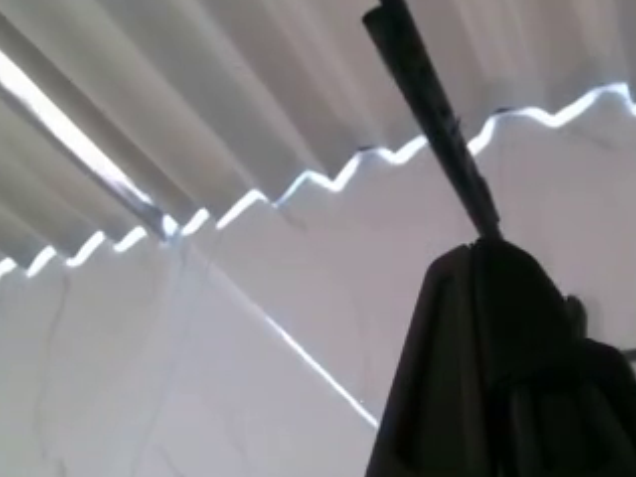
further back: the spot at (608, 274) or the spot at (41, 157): spot at (41, 157)
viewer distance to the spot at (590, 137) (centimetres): 135
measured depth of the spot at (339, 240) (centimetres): 154
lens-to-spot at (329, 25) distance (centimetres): 136
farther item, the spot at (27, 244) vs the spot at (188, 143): spot at (27, 244)
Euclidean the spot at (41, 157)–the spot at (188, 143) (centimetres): 38
